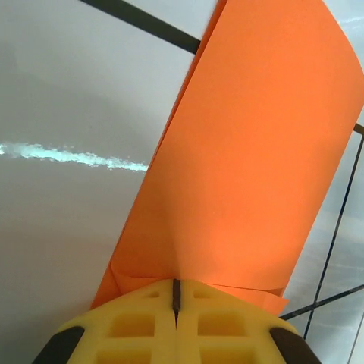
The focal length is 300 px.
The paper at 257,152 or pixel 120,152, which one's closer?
pixel 120,152

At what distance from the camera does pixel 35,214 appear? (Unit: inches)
2.5 in

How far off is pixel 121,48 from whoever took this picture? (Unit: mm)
67 mm

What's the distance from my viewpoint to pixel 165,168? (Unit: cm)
8.2 cm

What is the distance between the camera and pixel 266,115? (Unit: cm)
10.4 cm

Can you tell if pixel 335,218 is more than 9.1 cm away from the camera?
yes

